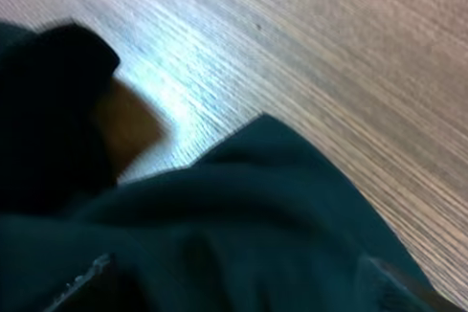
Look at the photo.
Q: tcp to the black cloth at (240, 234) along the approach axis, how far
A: 36 millimeters
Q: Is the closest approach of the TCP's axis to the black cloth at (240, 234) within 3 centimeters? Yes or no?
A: yes
